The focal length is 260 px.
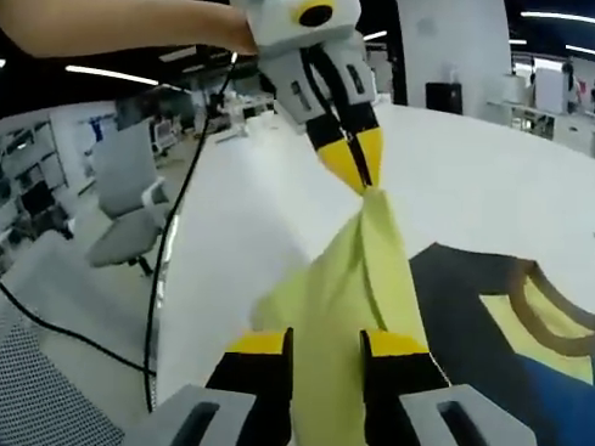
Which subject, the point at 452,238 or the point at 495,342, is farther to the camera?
the point at 452,238

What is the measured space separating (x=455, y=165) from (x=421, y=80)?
9.112ft

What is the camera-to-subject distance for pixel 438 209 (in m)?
0.33

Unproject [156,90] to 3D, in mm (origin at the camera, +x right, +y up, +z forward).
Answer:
(-3286, 2920, 4633)

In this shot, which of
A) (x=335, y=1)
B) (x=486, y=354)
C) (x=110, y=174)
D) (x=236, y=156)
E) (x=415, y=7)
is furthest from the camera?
(x=415, y=7)

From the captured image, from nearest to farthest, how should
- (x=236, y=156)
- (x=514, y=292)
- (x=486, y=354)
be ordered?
(x=486, y=354) < (x=514, y=292) < (x=236, y=156)

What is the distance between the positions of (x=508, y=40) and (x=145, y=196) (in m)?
3.81

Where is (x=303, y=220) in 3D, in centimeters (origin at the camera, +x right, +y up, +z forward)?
(0.9, 0.4, 37.8)

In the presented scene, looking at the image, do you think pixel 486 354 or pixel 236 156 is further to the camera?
pixel 236 156

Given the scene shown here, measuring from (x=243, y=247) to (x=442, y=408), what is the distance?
0.32 meters

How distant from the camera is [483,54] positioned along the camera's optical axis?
1.74 metres

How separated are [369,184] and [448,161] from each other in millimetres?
423

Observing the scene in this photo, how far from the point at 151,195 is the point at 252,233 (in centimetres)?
91.4

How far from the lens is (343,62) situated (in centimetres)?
16.6

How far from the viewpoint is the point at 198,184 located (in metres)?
0.62

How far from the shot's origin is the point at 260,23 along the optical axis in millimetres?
126

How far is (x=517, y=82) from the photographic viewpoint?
1.40 meters

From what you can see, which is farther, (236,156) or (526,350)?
(236,156)

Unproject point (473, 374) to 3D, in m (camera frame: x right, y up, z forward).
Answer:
(0.122, -0.112, 0.128)

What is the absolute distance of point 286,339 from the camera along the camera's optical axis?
0.323 ft

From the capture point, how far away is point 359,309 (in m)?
0.14

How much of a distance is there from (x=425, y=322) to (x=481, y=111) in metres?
2.78

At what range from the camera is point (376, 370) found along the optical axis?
73 mm
